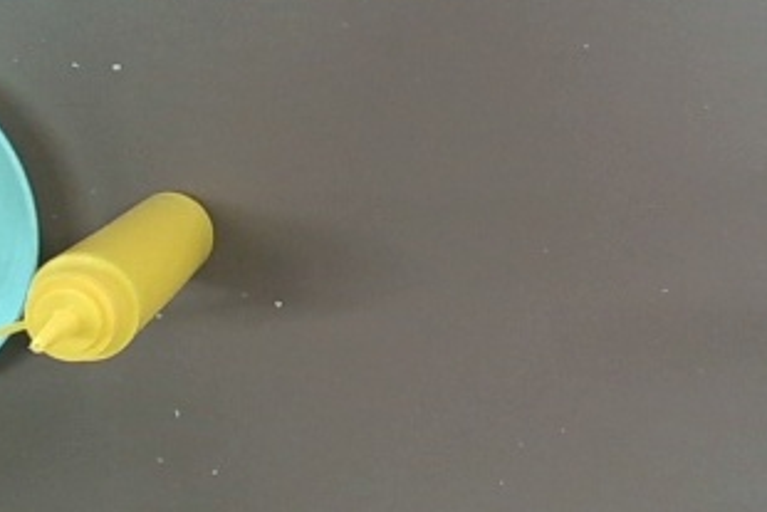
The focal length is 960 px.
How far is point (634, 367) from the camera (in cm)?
54.9
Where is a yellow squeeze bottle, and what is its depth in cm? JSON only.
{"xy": [95, 293], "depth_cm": 39.0}
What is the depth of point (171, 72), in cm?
51.7
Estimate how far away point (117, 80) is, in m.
0.518
